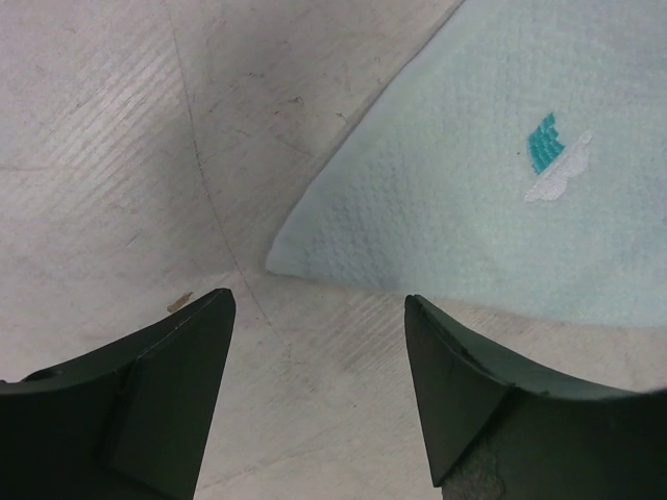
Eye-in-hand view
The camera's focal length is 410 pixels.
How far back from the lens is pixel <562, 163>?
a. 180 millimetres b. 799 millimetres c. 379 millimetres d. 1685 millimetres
a. 180 millimetres
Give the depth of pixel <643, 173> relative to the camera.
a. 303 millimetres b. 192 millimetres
b. 192 millimetres
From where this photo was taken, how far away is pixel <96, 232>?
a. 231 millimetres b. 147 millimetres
b. 147 millimetres
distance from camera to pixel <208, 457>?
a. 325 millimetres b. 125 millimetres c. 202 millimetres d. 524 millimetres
c. 202 millimetres
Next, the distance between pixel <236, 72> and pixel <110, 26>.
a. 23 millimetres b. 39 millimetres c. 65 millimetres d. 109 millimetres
b. 39 millimetres
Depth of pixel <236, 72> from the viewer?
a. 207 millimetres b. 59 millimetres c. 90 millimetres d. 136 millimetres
d. 136 millimetres
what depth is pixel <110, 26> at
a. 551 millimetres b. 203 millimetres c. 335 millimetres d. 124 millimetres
d. 124 millimetres
